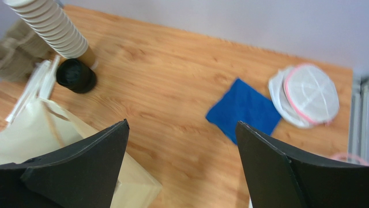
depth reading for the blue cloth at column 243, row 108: 507 mm.
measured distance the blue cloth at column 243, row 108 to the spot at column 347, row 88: 316 mm.
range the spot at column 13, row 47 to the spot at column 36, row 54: 62 mm.
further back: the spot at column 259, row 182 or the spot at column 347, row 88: The spot at column 347, row 88.
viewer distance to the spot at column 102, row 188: 103 mm.
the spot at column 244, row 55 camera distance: 609 mm.
